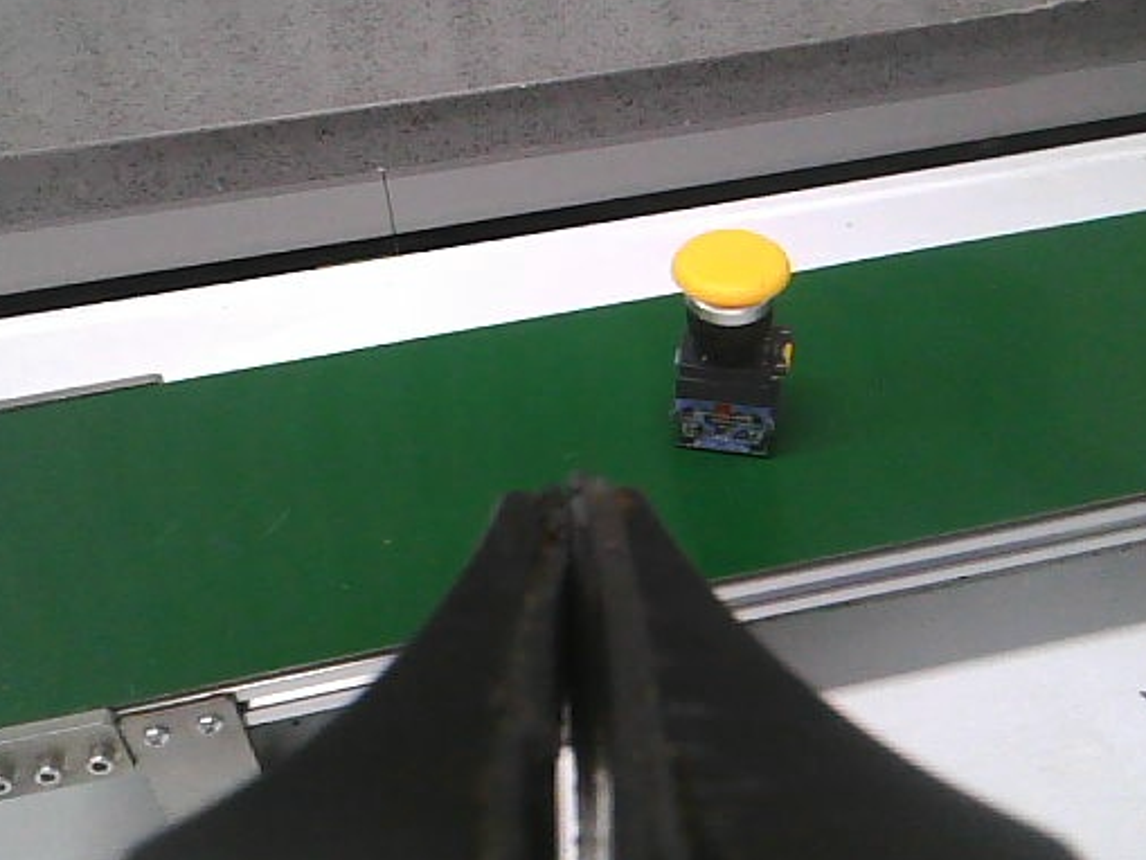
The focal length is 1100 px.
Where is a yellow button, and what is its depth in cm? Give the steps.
Position in the image: (728, 269)
Endpoints: (672, 269), (789, 269)
Size in the image = 789 - 672 = 117 px
Real size: about 3.7 cm
Distance from the camera = focal length * real size / size in the image = 1100 * 3.7 / 117 = 34.8 cm
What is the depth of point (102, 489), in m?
0.400
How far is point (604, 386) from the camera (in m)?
0.426
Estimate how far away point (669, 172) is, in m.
0.639
